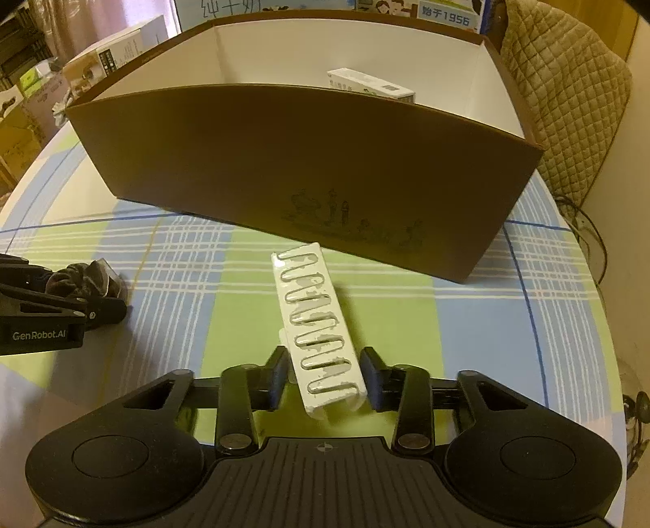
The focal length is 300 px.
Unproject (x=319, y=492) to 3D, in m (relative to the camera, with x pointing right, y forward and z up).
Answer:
(-0.001, 0.044, -0.037)

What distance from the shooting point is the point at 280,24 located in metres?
0.27

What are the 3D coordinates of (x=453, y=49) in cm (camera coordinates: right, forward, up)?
(14.0, 23.6, 25.2)

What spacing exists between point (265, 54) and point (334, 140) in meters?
0.30

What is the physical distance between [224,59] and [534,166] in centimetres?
41.4

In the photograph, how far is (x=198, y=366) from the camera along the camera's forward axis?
0.17m

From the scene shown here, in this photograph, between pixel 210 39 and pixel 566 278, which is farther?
pixel 210 39

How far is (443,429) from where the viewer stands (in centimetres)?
13.7

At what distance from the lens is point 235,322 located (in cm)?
19.0

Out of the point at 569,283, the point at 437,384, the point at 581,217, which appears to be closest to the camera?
the point at 437,384

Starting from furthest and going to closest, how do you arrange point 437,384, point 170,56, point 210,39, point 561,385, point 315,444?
point 210,39 → point 170,56 → point 561,385 → point 437,384 → point 315,444

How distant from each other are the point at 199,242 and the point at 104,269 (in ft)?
0.27

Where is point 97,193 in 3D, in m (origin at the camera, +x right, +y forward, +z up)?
(-0.265, 0.270, 0.103)

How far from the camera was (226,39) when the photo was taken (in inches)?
11.71

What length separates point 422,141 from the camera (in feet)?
0.39

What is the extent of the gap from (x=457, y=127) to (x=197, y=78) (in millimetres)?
358

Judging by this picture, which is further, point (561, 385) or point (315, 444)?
point (561, 385)

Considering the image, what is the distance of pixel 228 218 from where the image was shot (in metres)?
0.23

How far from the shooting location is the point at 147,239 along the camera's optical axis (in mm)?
230

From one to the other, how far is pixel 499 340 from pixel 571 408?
80mm

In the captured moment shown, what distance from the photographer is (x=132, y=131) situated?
6.50 inches

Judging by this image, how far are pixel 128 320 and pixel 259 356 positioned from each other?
109 mm

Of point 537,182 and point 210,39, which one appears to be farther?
point 210,39
